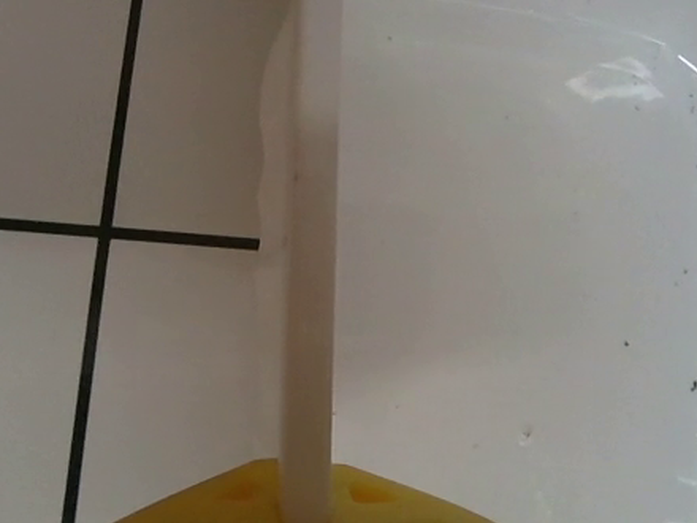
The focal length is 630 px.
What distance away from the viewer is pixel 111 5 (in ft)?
0.69

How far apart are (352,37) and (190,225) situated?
7.5cm

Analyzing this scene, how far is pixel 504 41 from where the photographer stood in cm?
19.9

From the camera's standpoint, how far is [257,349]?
0.625 ft

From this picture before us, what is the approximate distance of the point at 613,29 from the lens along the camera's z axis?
0.21 metres

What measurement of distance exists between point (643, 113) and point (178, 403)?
0.578 ft

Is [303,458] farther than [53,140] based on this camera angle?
No

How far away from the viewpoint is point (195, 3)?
215 millimetres

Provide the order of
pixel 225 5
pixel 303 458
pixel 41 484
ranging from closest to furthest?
pixel 303 458 < pixel 41 484 < pixel 225 5

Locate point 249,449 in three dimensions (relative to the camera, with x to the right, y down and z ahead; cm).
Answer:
(-2.9, 5.6, 18.3)

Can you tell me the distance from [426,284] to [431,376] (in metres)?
0.03

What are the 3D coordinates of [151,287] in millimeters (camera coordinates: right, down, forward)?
(-61, 8, 189)

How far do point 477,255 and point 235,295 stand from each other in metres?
0.07

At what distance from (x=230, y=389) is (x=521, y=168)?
0.11 metres

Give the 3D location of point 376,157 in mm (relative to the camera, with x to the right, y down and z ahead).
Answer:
(8, -29, 179)

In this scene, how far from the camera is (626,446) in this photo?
0.653 ft

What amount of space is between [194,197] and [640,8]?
15.4 cm

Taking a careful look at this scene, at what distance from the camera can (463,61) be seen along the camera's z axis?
193 mm

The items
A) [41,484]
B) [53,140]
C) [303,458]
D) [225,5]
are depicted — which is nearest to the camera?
[303,458]

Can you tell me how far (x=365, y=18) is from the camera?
0.18 m

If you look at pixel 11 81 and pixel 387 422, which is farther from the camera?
pixel 11 81

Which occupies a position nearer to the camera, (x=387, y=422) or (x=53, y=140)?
(x=387, y=422)

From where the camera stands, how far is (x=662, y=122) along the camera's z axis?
21.8 centimetres
